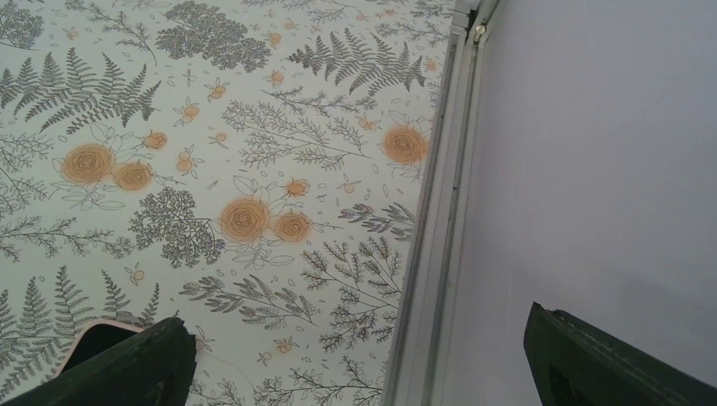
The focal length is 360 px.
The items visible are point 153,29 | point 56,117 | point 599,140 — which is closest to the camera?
point 599,140

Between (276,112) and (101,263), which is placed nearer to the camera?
(101,263)

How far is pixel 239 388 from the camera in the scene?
10.29 inches

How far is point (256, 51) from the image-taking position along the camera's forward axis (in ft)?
1.30

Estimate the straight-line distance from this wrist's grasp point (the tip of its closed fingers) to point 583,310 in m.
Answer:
0.13

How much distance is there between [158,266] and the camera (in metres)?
0.29

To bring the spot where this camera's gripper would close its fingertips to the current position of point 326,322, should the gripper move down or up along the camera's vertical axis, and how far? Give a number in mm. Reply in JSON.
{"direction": "down", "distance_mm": 59}

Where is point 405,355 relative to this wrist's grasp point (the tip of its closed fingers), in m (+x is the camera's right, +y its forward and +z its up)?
(0.034, 0.193, -0.085)

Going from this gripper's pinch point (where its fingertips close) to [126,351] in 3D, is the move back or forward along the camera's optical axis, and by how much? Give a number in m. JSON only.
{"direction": "back", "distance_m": 0.023}

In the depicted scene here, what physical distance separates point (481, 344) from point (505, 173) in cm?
13.3

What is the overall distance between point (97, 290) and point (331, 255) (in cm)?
18.1

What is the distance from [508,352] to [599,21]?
213 mm

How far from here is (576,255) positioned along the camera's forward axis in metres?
0.19

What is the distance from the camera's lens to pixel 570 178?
0.21 m

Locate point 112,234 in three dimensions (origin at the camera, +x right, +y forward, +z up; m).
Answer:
(-0.201, 0.292, -0.023)

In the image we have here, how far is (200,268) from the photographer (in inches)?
11.50

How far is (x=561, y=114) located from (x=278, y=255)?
236mm

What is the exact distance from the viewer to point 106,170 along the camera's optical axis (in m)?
0.31

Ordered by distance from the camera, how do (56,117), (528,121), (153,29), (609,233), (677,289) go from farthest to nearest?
(153,29) > (56,117) > (528,121) > (609,233) > (677,289)

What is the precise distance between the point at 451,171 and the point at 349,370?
0.21 meters

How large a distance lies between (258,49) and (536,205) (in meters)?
0.33

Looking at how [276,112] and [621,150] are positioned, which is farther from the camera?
[276,112]

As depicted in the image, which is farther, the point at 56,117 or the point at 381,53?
the point at 381,53

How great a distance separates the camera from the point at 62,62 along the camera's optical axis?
0.35 metres

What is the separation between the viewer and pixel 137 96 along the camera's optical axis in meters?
0.35

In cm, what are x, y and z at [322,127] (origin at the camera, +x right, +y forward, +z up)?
(-3.8, 36.8, 8.0)

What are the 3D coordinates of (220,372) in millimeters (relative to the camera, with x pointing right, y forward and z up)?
(-102, 263, -121)
